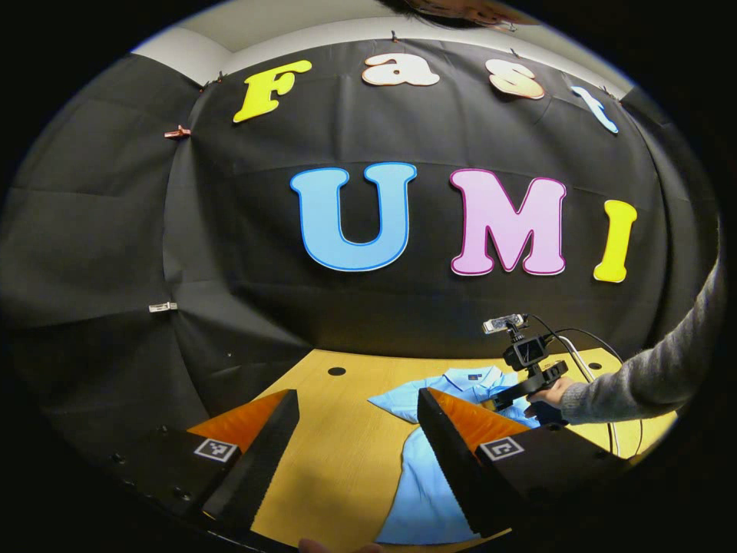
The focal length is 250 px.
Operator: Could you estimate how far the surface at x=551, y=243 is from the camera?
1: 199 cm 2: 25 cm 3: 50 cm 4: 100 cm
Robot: 3
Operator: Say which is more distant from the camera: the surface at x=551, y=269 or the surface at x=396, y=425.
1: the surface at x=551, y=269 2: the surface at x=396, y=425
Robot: 1
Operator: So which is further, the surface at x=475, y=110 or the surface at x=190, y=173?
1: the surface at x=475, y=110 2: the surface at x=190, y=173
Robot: 2
